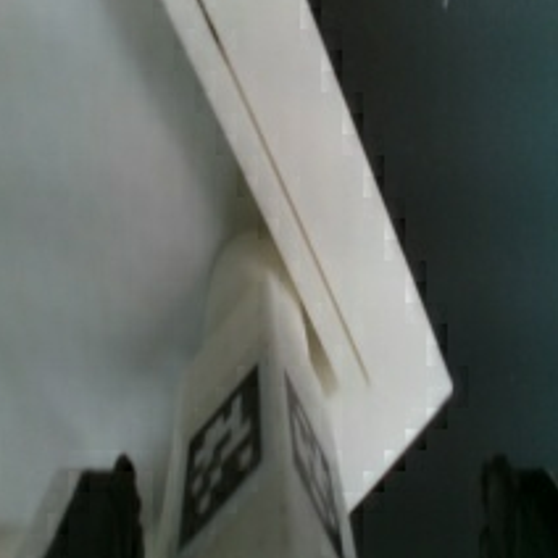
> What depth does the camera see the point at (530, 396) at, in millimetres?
173 millimetres
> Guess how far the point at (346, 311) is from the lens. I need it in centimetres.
12.3 centimetres
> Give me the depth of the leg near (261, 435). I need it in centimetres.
8.2 centimetres
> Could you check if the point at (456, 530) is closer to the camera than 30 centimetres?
yes
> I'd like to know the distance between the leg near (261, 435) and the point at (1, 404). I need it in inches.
4.6 inches
